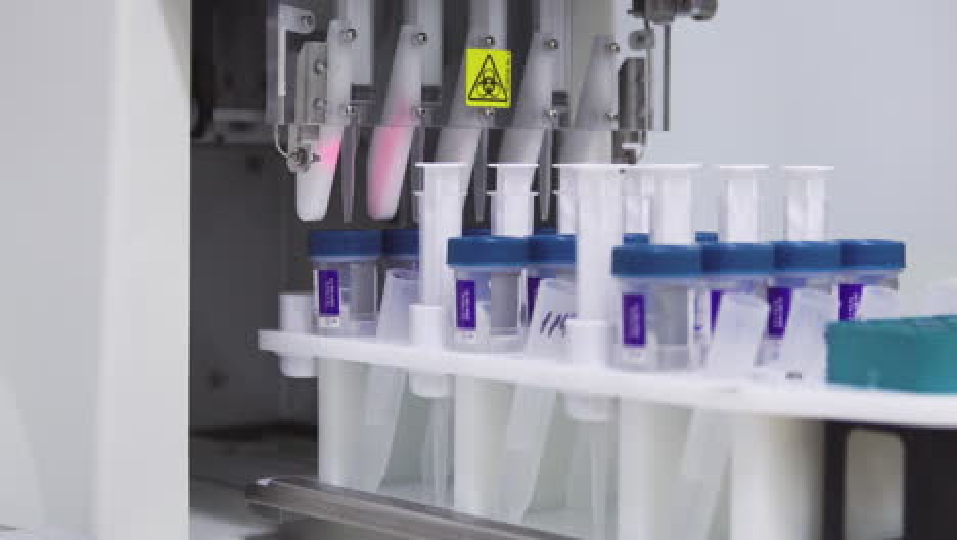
Straight-line distance, the yellow warning sticker near column 489, row 78 to the transparent tube near column 596, row 234?
A) 192 mm B) 88 mm
Answer:
A
Please determine whether the transparent tube near column 596, row 234 is closer to the camera than the yellow warning sticker.
A) No B) Yes
Answer:
B
Is the point at column 389, row 461 nearer to the point the photo was taken from than the sample vial near column 657, row 305?
A) No B) Yes
Answer:
A
Range to the point at column 518, row 50?
A) 5448 mm B) 1156 mm C) 11826 mm D) 2510 mm
Answer:
B
Taking depth into account, what's the distance between the sample vial near column 657, row 305 and the blue cap near column 657, row 260? Measure in millimetres. No need to be exact.
Answer:
19 mm
For the blue cap near column 657, row 260 and the point at column 52, row 287, whose distance to the camera is larger?
A) the blue cap near column 657, row 260 B) the point at column 52, row 287
Answer:
B
Along the viewing direction, how far away is the point at column 164, row 72?
A) 1773 mm B) 1021 mm
Answer:
B
How far off is the point at column 164, row 72 from the point at column 518, row 50?
A) 103 mm B) 204 mm
Answer:
B
